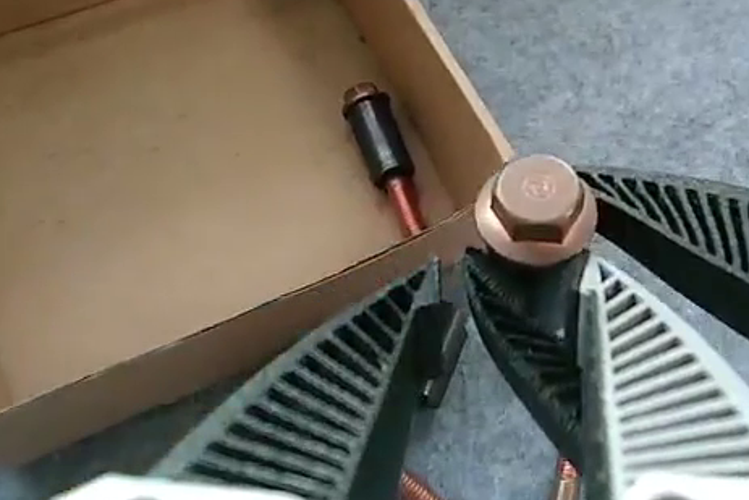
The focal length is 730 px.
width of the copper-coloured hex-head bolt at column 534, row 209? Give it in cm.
1.7 centimeters

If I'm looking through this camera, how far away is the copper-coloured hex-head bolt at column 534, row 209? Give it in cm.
11.1 centimeters

